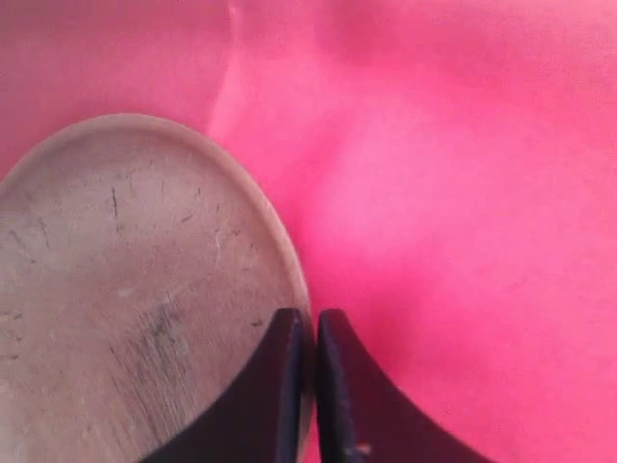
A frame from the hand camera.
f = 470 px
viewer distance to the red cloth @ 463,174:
12.8 centimeters
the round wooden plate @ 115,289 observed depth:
14.8 centimeters
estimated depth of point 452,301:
12.7 centimeters
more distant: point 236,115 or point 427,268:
Point 236,115
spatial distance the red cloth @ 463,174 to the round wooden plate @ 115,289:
10.9 centimeters
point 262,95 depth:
15.4 centimeters
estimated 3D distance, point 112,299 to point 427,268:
9.6 centimeters
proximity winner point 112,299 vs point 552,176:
Point 552,176
